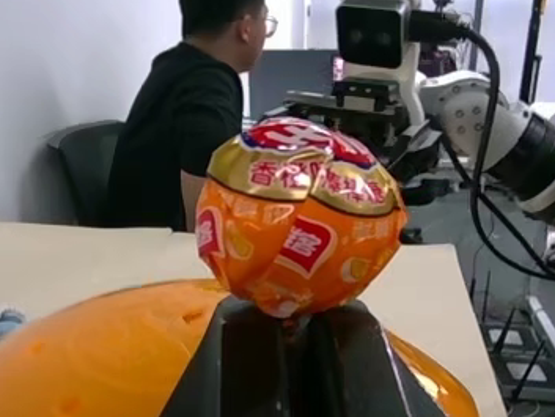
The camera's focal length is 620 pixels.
(1) Tell me the distance from the viewpoint to point x=319, y=312. (in m) Round it.
Solution: 0.08 m
(2) For the log: distance between point x=213, y=76 and point x=269, y=233? (in m) Round it.
Solution: 1.03 m
(3) What distance separates point x=269, y=233 from the camera? (in m) Round it.
Solution: 0.07 m
(4) Looking from the camera, how much further away is point x=213, y=76 than point x=184, y=320? (in m) Round it.
Solution: 0.95 m
(5) Depth of point x=349, y=71 from the viewer? (in m) Round it.
Solution: 0.40 m
(6) Estimate the distance between the camera and point x=162, y=306. (in m) Round it.
Solution: 0.12 m
(7) Distance of point x=162, y=306 relative to point x=359, y=406? (in m) Round it.
Solution: 0.07 m
